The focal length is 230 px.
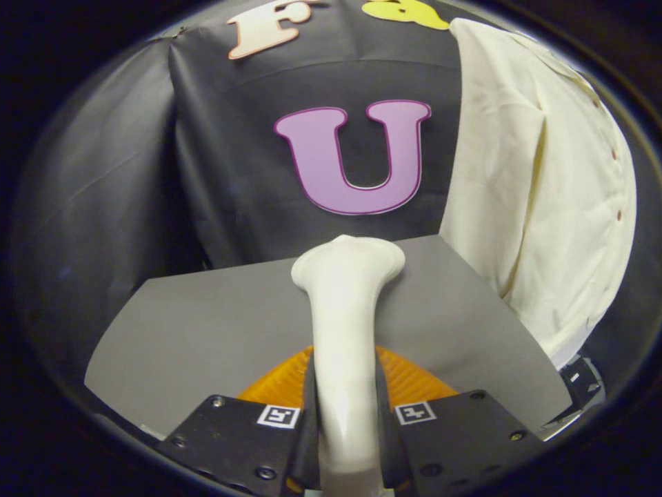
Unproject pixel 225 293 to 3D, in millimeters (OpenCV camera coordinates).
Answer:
(-129, 61, 250)

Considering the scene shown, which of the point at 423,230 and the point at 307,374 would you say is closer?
the point at 307,374

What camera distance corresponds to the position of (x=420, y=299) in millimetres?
190

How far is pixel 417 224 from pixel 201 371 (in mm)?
548

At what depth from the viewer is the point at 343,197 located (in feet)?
1.67

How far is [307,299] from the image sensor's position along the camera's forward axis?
223 millimetres

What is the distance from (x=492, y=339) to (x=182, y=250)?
1.714 feet

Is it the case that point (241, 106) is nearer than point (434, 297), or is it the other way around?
point (434, 297)

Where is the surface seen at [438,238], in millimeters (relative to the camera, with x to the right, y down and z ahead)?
(149, -17, 289)

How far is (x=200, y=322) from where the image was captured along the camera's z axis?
0.20 m

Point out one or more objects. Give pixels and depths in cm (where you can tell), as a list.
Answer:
- grey table (191,331): 19.0 cm
- cream button-up shirt (543,193)
- white garment steamer (344,310)

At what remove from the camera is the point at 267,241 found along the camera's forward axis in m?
0.54

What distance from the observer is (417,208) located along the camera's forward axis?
0.51m

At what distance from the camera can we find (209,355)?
6.28 inches

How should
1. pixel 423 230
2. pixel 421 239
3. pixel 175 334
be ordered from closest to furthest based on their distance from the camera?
pixel 175 334 < pixel 421 239 < pixel 423 230

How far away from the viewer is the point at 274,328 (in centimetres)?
18.7

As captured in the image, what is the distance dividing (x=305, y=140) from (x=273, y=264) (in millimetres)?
317

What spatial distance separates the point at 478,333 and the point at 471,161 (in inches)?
7.27
